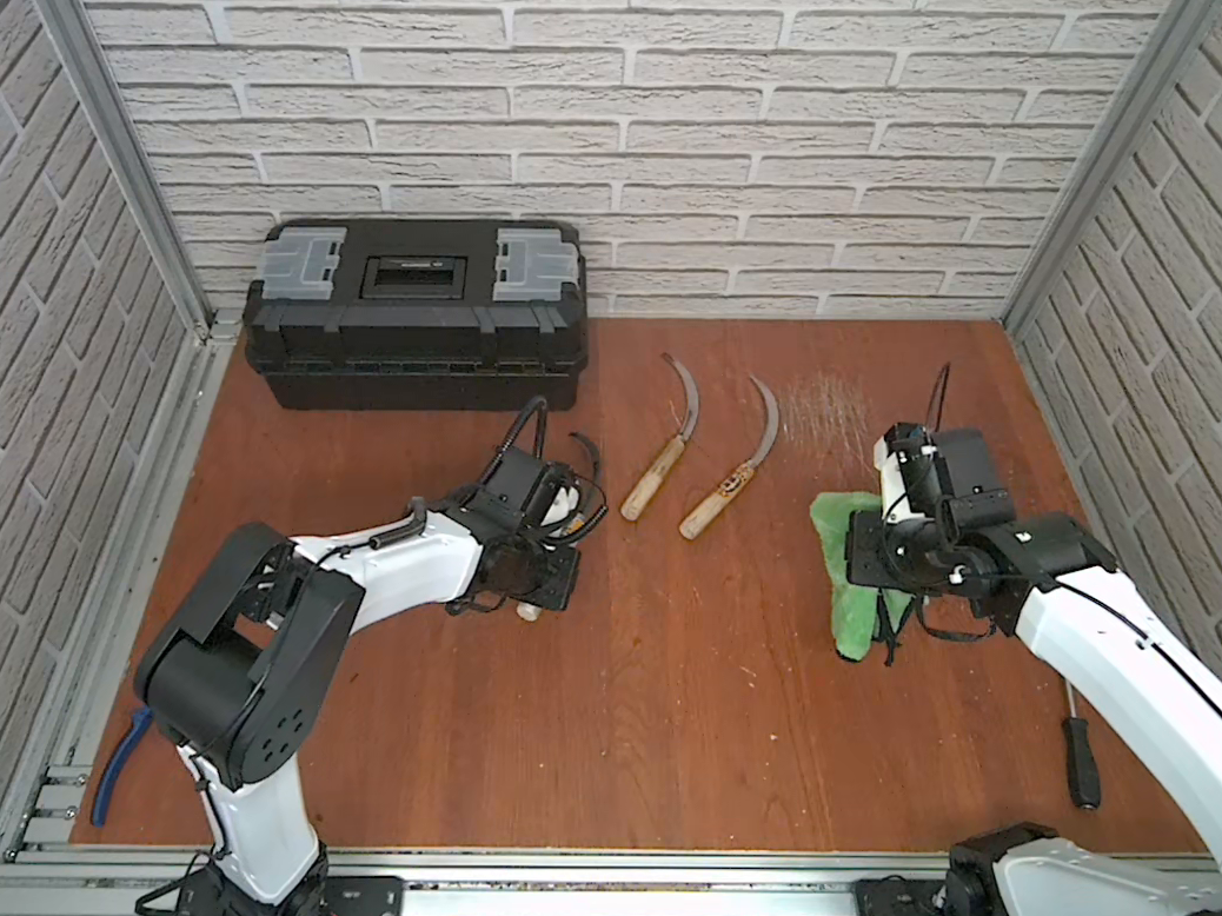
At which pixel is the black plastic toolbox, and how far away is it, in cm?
(418, 313), 99.8 cm
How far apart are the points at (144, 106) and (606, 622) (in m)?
0.812
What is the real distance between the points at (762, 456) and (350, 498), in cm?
51.8
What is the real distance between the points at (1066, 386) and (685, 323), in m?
0.519
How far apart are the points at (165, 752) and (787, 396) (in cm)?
83.8
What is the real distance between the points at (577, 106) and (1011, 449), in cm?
70.3
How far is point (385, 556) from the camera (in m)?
0.582
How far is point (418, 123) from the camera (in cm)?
103.1
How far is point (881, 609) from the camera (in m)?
0.829
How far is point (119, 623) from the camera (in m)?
0.959
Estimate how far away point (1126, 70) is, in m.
0.982
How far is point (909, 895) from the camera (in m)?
0.771
